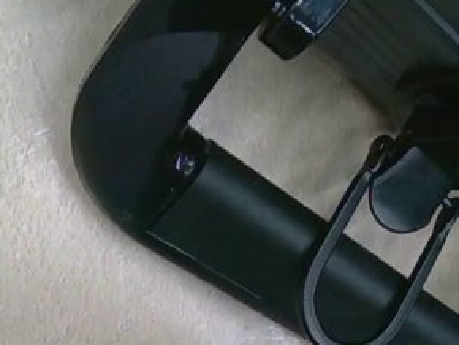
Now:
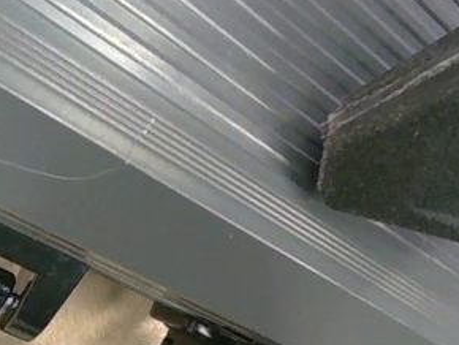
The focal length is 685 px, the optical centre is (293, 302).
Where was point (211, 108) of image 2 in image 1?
out of view
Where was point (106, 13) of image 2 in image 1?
out of view
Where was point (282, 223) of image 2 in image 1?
out of view
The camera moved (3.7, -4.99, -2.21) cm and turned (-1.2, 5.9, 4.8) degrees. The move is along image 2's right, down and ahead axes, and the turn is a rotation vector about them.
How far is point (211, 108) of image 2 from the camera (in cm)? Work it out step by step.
In image 1: out of view, so can't triangulate
Depth ≈ 9.1 cm
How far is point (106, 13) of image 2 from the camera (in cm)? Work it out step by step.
In image 1: out of view, so can't triangulate
Depth ≈ 8.2 cm
